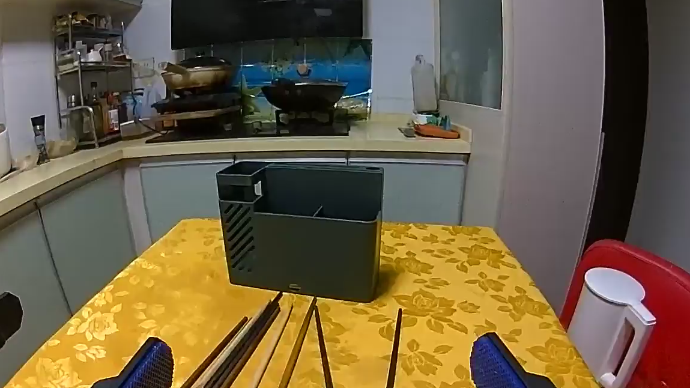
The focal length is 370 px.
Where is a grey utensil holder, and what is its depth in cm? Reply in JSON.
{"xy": [299, 227], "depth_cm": 45.8}
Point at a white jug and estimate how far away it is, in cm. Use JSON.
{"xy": [610, 330], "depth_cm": 48.7}
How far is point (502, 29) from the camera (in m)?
0.73
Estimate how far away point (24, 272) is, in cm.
72.4
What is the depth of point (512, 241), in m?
0.91
